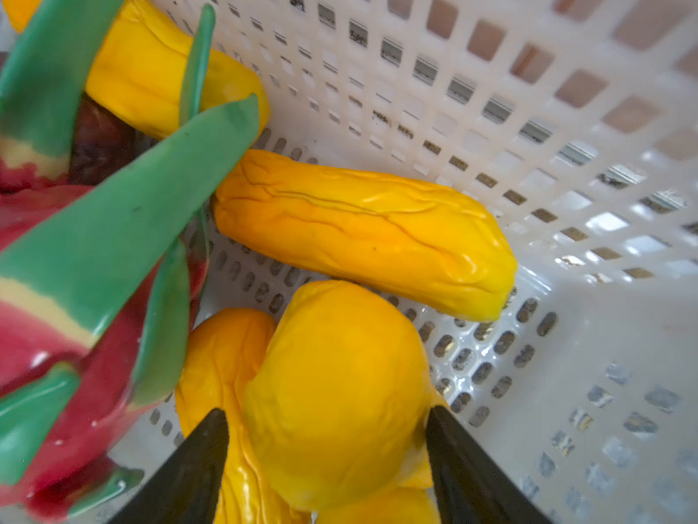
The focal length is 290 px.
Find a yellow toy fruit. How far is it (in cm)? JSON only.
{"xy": [341, 393], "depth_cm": 8.5}
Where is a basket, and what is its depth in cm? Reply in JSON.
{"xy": [583, 110], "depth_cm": 6.5}
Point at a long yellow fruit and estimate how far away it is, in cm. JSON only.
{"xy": [133, 84], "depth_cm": 11.3}
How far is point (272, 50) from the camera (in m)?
0.114
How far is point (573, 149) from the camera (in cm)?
7.6
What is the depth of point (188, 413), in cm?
11.1
